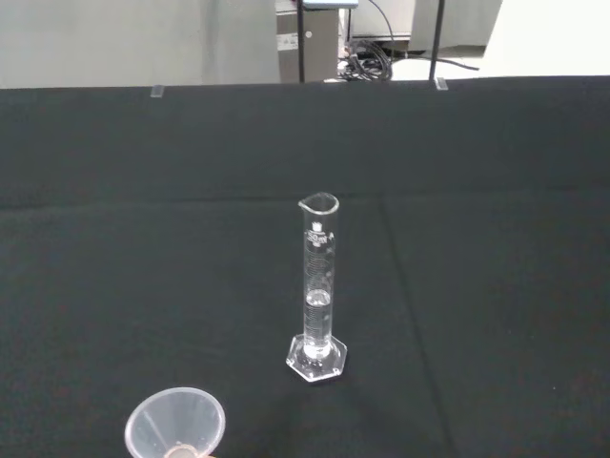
Question: Could you check if the graduated cylinder near (318, 287) is closer to the camera than 100 centimetres?
Answer: Yes.

Question: Tell me how far it is between the graduated cylinder near (318, 287) and pixel (416, 436). Report lengths in cm.
Answer: They're about 16.1 centimetres apart.

Question: Checking: how far is pixel (260, 30) from my camera right now? Report lengths in cm.
Answer: It's roughly 199.8 centimetres from the lens.

Question: is pixel (253, 45) nearer to camera compared to pixel (416, 436)
Answer: No.

